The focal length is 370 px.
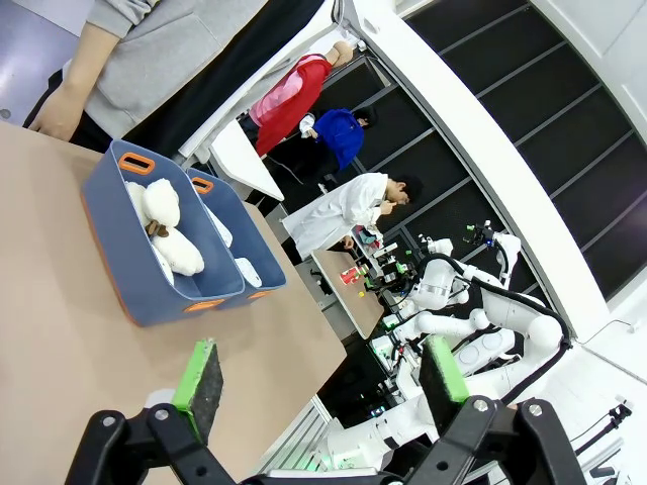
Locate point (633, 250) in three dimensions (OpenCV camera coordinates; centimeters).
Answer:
(335.7, 2.2, 294.5)

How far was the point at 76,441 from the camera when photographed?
0.861 feet

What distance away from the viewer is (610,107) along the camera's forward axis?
3.160m

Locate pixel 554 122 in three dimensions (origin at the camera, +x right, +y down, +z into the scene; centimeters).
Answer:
(263.4, -142.3, 341.9)

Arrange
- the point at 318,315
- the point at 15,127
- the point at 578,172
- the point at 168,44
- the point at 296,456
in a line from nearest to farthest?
the point at 15,127 → the point at 168,44 → the point at 296,456 → the point at 318,315 → the point at 578,172

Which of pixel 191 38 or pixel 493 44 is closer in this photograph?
pixel 191 38

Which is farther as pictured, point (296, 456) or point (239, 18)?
point (296, 456)

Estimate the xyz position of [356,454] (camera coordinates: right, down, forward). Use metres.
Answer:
(0.094, 0.573, 0.907)

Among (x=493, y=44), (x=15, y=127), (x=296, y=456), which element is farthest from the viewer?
(x=493, y=44)

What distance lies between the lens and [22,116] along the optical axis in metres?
1.594

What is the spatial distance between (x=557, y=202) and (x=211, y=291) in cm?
387.0

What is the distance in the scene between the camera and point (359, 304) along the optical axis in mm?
2400

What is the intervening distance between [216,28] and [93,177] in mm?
369

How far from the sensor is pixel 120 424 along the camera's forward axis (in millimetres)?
82

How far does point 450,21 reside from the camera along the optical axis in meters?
4.002

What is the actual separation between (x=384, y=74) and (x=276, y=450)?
4598mm

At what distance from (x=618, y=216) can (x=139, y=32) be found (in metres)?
4.349

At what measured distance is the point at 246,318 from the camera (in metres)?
0.723

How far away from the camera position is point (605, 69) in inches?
117.66

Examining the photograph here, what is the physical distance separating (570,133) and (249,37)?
4070mm

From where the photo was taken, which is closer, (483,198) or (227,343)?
(227,343)

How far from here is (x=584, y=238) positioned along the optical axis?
3.181m

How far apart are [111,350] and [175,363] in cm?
10.7
